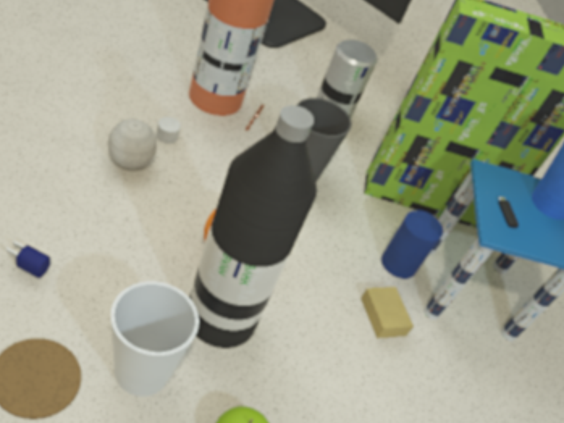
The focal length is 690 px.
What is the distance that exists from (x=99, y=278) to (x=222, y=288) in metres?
0.181

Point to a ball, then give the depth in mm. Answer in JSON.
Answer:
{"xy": [131, 144], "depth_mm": 900}

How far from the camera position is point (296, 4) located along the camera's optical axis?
53.06 inches

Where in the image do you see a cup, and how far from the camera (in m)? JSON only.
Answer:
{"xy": [151, 330], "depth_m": 0.738}

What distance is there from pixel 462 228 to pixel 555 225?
204mm

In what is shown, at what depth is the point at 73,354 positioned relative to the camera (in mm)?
728

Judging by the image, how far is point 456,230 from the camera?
1.047 m

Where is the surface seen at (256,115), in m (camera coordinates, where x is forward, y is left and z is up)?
(1.093, 0.041, 0.149)

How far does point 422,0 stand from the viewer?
59.54 inches

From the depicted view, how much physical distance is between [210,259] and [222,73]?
0.400m

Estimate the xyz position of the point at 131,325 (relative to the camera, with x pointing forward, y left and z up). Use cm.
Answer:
(72.2, 16.0, -12.1)

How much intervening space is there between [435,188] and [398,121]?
0.386 ft

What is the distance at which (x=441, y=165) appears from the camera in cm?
98.8

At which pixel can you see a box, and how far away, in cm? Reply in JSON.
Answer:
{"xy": [487, 102], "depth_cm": 91.1}

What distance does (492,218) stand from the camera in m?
0.833

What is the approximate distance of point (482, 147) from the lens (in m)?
0.959

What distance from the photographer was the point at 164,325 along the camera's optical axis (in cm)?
73.0
